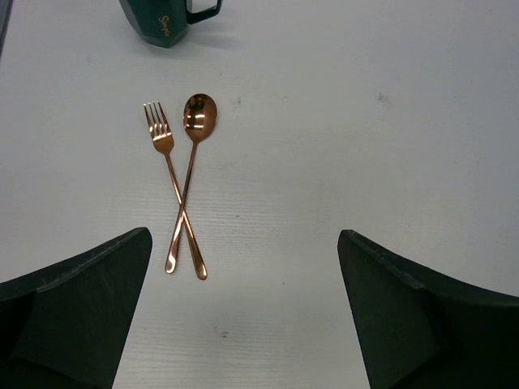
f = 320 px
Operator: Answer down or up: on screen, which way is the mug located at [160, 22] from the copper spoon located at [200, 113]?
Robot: up
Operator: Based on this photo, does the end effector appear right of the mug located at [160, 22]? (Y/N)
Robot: Y
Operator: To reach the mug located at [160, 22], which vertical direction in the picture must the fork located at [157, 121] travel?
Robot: up
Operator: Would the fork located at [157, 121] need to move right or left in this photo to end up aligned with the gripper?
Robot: right
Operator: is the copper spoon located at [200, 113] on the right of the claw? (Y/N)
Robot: N
